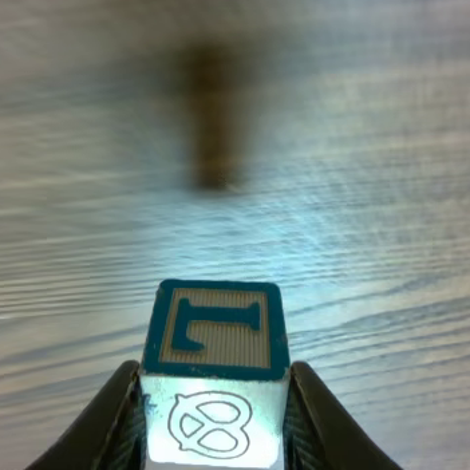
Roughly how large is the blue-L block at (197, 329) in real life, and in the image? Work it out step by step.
Real span ≈ 3.0 cm
Endpoints: (148, 328), (285, 331)
Span in the image = √((285 - 148)² + (331 - 328)²) = 137 px
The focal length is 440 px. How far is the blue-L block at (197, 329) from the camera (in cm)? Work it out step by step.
Distance = focal length × real span / span in the image = 440 × 3.0 / 137 = 9.6 cm
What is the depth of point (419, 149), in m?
0.132
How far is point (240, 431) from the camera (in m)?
0.090
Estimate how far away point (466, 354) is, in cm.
17.6
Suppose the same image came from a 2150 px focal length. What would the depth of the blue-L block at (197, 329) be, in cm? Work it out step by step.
Distance = focal length × real span / span in the image = 2150 × 3.0 / 137 = 47.1 cm
